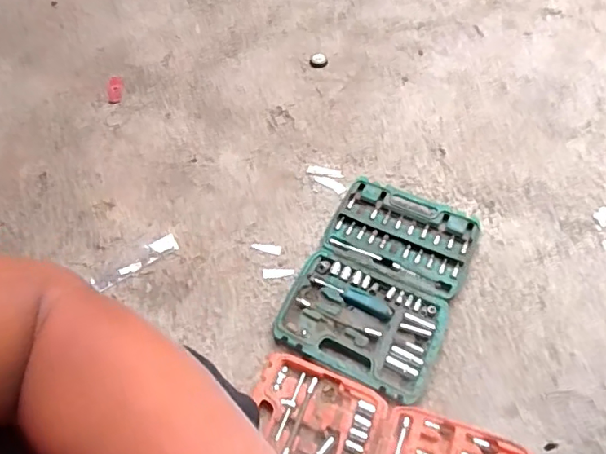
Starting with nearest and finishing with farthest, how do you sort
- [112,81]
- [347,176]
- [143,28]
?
[347,176] < [112,81] < [143,28]

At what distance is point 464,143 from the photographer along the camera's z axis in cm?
119.7

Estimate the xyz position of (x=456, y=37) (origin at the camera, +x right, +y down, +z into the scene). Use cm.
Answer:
(39.2, -49.5, 141.2)

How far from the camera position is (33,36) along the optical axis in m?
1.344

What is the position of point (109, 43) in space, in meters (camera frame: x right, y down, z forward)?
(-0.532, -0.505, 1.375)

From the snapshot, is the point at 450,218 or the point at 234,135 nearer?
the point at 450,218

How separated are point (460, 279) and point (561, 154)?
41.3cm

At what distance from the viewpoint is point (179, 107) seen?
1.230 metres

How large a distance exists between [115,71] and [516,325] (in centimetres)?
108.7

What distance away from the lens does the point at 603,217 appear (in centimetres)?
109.3

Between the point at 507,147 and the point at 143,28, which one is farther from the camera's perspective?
the point at 143,28

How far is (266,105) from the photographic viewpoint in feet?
4.053

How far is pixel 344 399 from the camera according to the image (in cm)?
84.6

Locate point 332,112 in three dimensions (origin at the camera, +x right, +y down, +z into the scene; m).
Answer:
(0.065, -0.271, 1.246)

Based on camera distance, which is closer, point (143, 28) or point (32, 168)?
point (32, 168)

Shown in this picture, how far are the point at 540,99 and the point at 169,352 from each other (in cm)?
121.6

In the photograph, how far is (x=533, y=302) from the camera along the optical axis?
0.983m

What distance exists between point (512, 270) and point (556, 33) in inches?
31.30

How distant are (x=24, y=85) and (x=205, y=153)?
54.6 centimetres

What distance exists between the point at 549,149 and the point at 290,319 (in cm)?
68.9

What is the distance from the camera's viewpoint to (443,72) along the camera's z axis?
4.389ft

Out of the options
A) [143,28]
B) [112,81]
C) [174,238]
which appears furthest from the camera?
[143,28]

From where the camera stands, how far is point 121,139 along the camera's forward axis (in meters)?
1.161
